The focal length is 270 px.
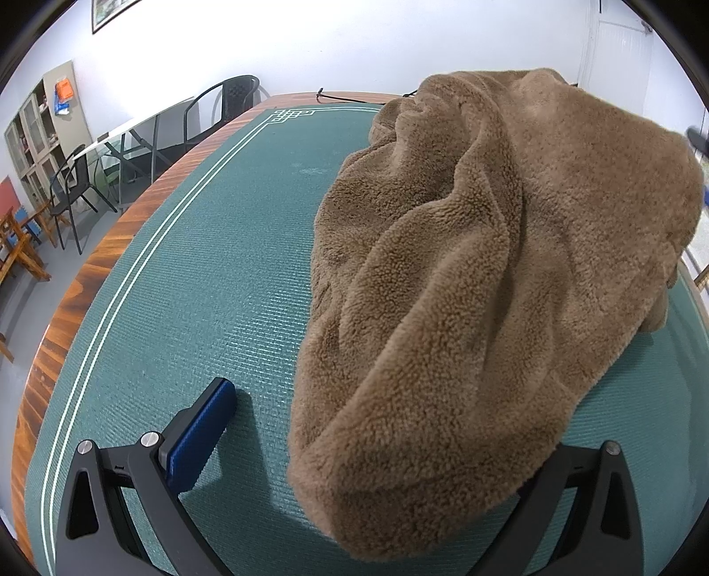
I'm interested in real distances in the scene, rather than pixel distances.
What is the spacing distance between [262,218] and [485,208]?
0.532 ft

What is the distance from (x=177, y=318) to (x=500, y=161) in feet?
0.547

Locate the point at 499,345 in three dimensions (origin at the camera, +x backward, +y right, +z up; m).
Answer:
(-0.061, 0.038, -0.011)

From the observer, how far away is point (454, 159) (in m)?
0.075

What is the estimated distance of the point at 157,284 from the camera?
0.149 metres

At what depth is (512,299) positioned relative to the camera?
64 mm

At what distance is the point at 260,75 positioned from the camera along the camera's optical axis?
129.5 cm

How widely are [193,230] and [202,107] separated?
2.113m

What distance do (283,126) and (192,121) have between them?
198.1 centimetres

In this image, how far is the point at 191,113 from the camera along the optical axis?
1438 mm

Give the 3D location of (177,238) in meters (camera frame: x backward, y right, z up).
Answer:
(-0.176, -0.133, 0.049)

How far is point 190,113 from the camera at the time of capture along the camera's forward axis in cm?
143.2

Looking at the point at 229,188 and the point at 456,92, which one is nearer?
the point at 456,92

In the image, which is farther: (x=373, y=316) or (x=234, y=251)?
(x=234, y=251)

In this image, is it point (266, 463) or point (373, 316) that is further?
point (266, 463)

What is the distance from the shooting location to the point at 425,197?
0.078 meters

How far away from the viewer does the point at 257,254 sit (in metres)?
0.163

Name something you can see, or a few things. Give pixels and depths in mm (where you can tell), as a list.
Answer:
- green mat (186, 283): 149 mm
- wooden table (93, 274)
